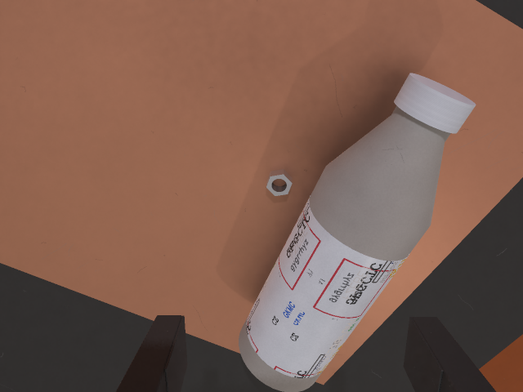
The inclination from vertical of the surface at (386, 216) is 66 degrees.
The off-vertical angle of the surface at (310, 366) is 72 degrees.
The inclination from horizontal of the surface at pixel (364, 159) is 64 degrees.
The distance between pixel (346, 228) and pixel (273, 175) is 58 mm.
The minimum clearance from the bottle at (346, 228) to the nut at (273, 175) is 13 mm.
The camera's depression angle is 60 degrees.
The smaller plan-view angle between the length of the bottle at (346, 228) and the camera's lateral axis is 69 degrees.
